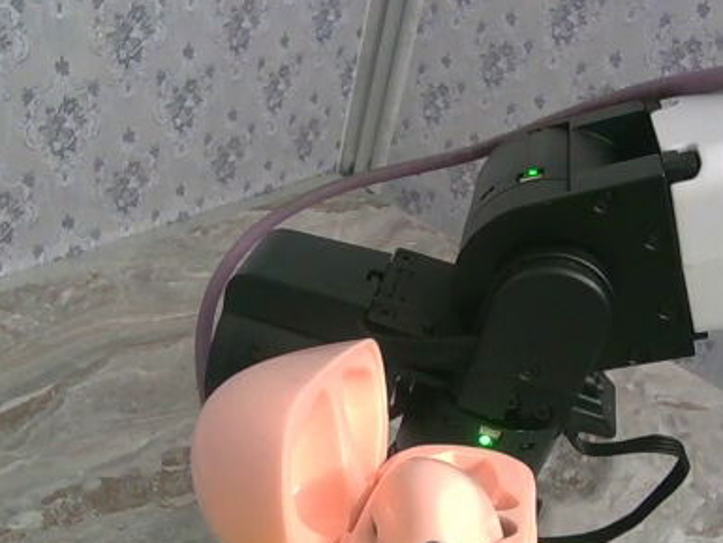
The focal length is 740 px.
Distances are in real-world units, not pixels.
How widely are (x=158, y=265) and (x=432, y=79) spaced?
1.235 feet

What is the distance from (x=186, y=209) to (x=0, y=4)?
258 mm

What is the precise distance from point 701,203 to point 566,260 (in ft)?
0.123

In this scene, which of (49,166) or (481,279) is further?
(49,166)

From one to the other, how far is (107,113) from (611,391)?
1.608 feet

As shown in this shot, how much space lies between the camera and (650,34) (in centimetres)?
66.4

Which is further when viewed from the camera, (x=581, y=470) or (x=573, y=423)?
(x=581, y=470)

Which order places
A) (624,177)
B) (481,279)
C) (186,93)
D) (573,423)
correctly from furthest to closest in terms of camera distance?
(186,93) → (573,423) → (481,279) → (624,177)

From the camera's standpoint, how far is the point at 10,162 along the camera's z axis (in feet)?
1.852

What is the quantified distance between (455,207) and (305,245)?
603 mm

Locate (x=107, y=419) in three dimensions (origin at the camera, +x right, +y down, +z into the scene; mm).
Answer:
(-160, 94, 472)

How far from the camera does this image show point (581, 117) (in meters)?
0.239

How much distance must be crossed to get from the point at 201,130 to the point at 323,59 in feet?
0.547

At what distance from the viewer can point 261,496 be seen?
67 millimetres

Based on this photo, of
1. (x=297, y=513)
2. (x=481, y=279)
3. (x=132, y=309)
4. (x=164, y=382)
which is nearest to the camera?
(x=297, y=513)

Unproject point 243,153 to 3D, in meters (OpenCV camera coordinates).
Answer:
(-0.117, -0.117, 0.756)

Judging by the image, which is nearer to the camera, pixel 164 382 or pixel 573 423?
pixel 573 423

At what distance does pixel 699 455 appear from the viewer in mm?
549

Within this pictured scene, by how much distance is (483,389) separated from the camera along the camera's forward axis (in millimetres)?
217

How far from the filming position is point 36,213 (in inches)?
23.62

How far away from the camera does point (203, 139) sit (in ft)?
2.317

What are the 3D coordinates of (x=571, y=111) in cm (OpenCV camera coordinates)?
(7.1, -5.4, 24.9)

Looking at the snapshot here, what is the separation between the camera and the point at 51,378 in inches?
19.39
